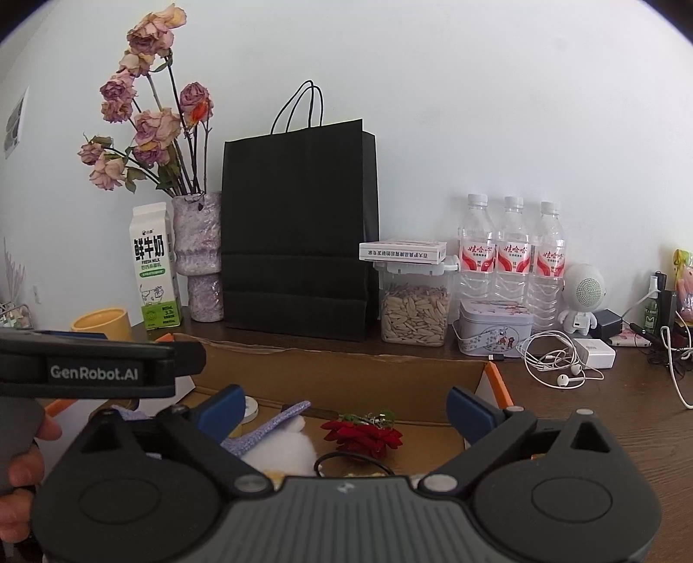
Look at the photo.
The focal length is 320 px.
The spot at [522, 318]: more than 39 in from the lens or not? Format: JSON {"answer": false}
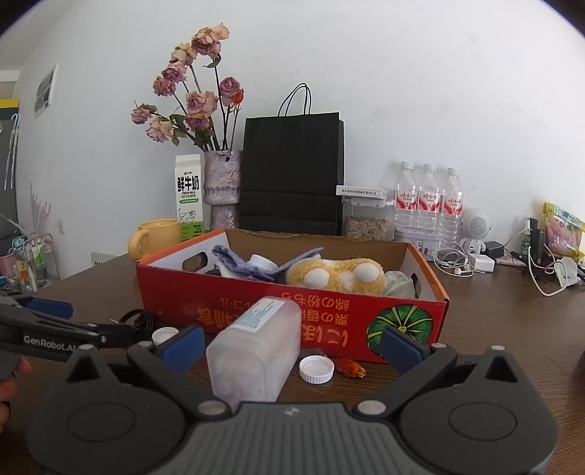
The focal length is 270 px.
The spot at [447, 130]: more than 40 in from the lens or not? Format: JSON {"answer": false}
